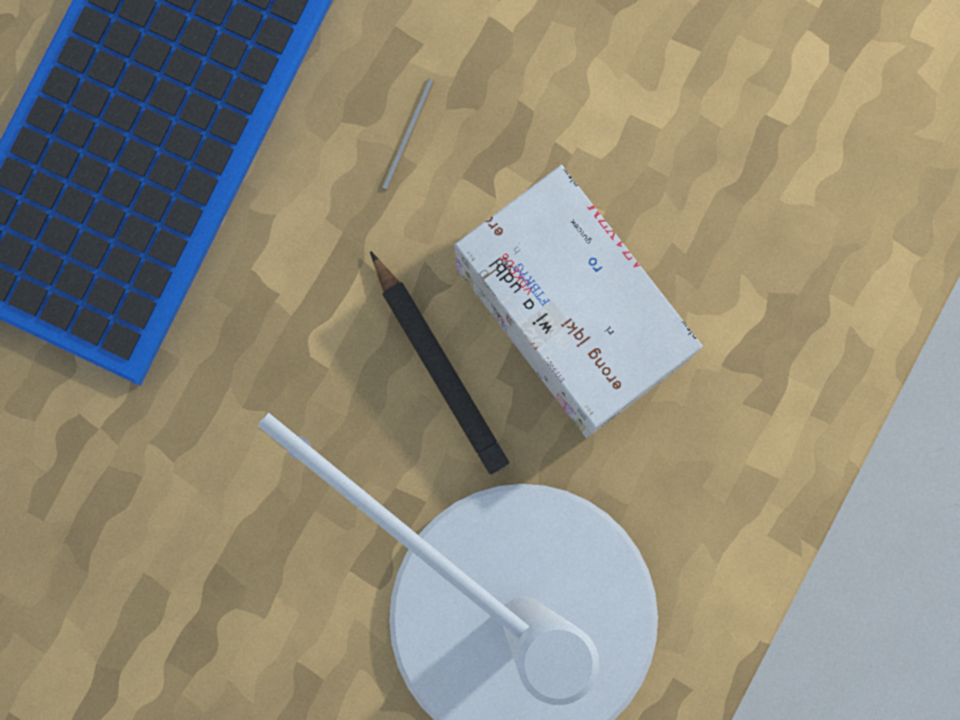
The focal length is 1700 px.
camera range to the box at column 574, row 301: 86.8 cm
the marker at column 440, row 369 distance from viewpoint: 92.5 cm
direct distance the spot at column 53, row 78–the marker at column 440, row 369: 26.9 cm
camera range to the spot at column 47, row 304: 92.6 cm
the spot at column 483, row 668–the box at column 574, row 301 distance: 20.3 cm
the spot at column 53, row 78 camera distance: 94.1 cm
